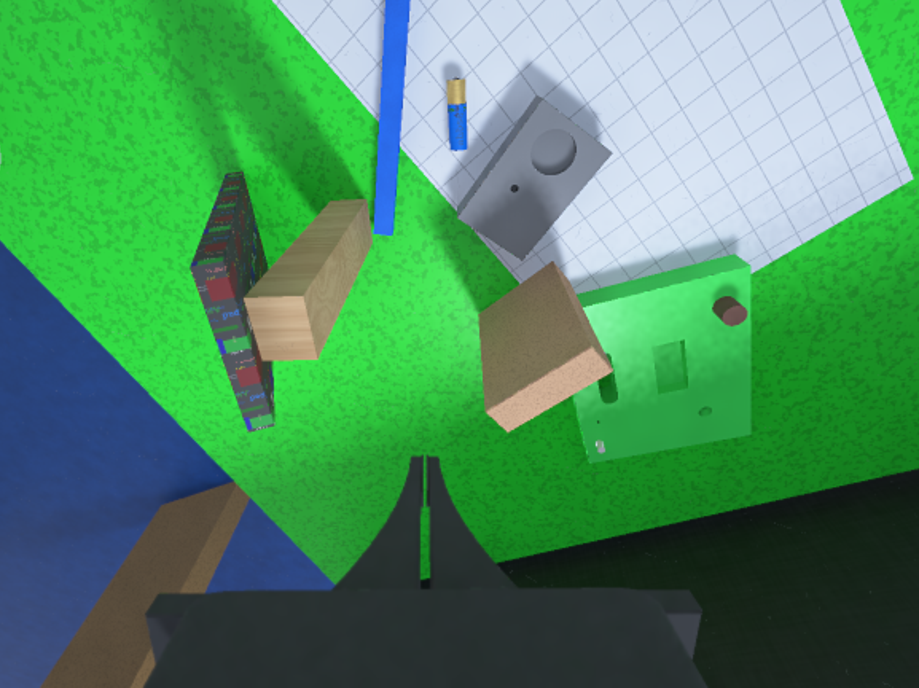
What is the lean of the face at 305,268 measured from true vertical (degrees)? 0
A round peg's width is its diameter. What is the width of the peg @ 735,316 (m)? 0.020
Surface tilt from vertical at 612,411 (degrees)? 89
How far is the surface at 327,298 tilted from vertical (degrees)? 0
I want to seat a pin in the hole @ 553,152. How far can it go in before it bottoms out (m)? 0.007
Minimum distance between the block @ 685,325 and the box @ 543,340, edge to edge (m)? 0.007
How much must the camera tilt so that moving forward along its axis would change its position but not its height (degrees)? 56
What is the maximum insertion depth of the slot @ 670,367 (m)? 0.011
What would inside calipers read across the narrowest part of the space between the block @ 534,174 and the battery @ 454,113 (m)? 0.022
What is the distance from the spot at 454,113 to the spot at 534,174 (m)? 0.076
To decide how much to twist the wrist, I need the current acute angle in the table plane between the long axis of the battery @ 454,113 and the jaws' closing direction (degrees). 85
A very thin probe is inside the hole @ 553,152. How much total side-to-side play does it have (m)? 0.033
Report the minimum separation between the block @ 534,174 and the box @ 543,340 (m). 0.030
